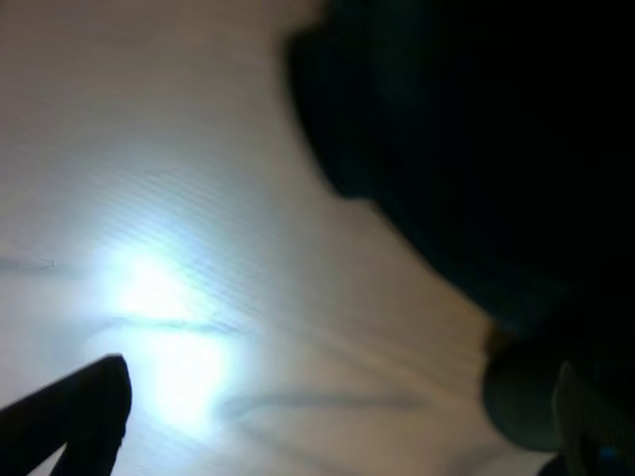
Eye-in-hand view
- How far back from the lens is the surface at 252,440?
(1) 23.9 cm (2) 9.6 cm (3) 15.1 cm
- (1) 23.9 cm
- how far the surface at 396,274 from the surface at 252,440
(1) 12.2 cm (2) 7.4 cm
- (1) 12.2 cm
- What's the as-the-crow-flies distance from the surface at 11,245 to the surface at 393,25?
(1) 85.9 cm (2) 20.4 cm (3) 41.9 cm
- (2) 20.4 cm
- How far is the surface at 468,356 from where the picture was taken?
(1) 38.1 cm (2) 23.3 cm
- (2) 23.3 cm
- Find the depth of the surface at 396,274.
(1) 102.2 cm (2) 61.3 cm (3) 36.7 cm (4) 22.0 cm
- (4) 22.0 cm
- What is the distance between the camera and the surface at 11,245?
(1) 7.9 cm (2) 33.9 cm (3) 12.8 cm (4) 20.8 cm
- (4) 20.8 cm
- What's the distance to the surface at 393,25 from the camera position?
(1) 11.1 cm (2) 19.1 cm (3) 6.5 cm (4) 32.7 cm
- (2) 19.1 cm
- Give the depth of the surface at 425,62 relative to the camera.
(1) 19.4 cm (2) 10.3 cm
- (1) 19.4 cm
